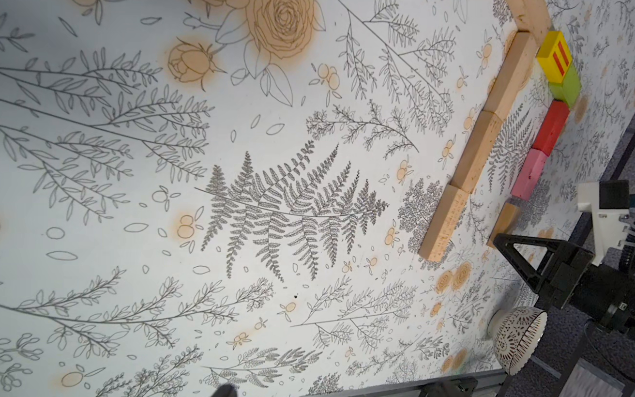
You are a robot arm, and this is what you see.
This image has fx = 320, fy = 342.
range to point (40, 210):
14.9 cm.
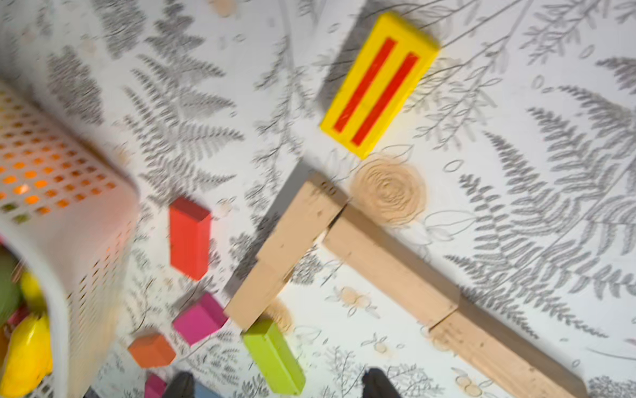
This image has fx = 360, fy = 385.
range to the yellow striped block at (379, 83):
16.4 cm.
